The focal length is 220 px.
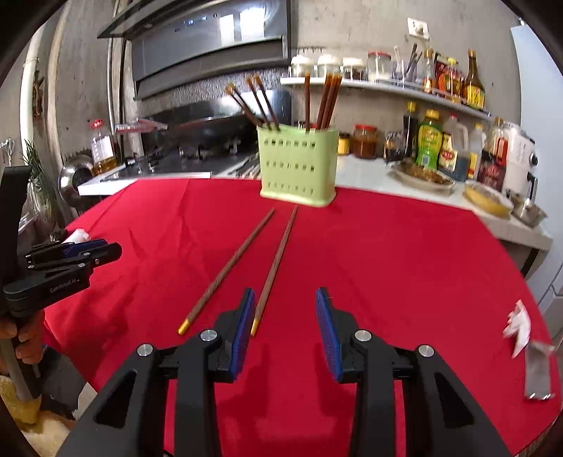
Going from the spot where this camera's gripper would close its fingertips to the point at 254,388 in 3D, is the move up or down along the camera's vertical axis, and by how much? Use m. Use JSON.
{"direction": "down", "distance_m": 0.074}

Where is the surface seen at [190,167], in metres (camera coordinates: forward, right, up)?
(0.637, -0.307, 0.240)

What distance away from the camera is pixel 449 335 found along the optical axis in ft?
0.50

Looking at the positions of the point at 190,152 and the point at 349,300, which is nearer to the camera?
the point at 349,300

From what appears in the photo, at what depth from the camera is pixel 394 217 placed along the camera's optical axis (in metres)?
0.34

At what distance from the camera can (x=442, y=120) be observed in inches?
22.48

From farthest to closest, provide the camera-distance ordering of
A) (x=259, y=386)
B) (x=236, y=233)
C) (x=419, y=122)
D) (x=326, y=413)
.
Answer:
1. (x=419, y=122)
2. (x=236, y=233)
3. (x=259, y=386)
4. (x=326, y=413)

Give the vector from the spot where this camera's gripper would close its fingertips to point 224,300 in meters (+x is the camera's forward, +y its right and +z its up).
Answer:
(0.078, -0.061, -0.024)

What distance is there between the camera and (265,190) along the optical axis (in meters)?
0.42

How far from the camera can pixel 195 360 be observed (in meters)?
0.06

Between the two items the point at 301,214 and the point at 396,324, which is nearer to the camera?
the point at 396,324

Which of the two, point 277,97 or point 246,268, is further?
point 277,97

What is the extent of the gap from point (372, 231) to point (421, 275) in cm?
10.7

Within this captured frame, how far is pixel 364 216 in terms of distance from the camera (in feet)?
1.13

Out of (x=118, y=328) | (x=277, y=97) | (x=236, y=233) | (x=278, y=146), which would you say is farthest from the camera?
(x=277, y=97)

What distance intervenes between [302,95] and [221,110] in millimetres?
374

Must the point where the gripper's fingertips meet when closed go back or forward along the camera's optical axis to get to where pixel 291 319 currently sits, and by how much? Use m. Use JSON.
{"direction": "forward", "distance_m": 0.059}

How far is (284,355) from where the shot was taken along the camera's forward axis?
0.16 meters

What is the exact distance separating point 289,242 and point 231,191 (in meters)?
0.22

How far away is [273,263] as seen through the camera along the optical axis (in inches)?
9.86

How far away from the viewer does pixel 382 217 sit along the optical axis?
0.34 metres

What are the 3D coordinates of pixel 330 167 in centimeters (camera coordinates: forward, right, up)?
(35.3, 7.9, 12.6)

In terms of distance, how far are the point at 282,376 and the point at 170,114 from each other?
1.23 meters

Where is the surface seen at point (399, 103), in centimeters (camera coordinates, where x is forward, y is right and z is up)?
(62.3, 44.4, 52.6)

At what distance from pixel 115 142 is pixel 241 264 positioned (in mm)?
1398

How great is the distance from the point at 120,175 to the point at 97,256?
83.1cm

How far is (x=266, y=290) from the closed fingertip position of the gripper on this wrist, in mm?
89
